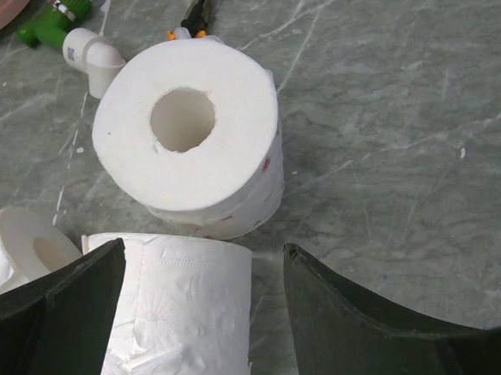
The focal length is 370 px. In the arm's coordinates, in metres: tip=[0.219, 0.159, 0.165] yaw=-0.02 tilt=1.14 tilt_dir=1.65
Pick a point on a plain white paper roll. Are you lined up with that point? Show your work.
Plain white paper roll: pixel (17, 248)
Spot straight below the gripper: (235, 267)
Error right in the picture ≈ -0.140 m
Error up in the picture ≈ 0.013 m
Picture right, in the arm's axes = (cos(yaw), sin(yaw)) = (cos(-0.02), sin(-0.02)) = (1.000, -0.020)
Picture up, in the arm's axes = (-sin(yaw), cos(yaw)) = (0.020, 1.000)
Move = error right * picture right + error up * picture up = -0.140 * (1.000, -0.020) + 0.013 * (0.020, 1.000) = (-0.140, 0.016) m
Goal = tip + move = (0.219, 0.159) + (-0.140, 0.016) = (0.079, 0.175) m
Distance to move = sqrt((-0.140)^2 + 0.016^2) = 0.141 m
Lined up (within 0.02 m)? 0.141 >= 0.02, so no
